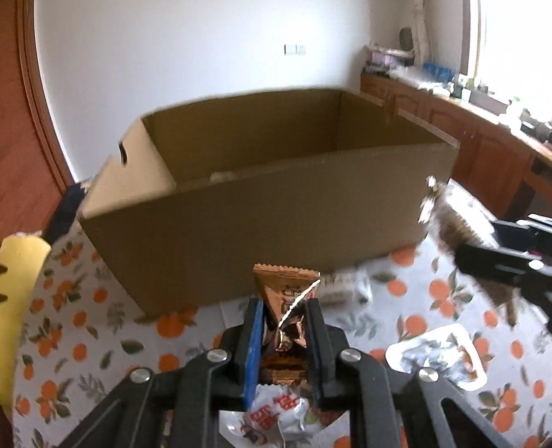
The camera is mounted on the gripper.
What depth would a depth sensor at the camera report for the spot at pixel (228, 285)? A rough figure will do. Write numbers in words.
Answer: Twenty-one centimetres
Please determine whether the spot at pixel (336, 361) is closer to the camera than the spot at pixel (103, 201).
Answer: Yes
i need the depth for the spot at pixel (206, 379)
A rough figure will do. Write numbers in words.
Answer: Six centimetres
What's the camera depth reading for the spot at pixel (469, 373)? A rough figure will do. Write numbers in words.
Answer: Fourteen centimetres
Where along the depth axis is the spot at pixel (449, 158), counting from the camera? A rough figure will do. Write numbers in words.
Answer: Nineteen centimetres
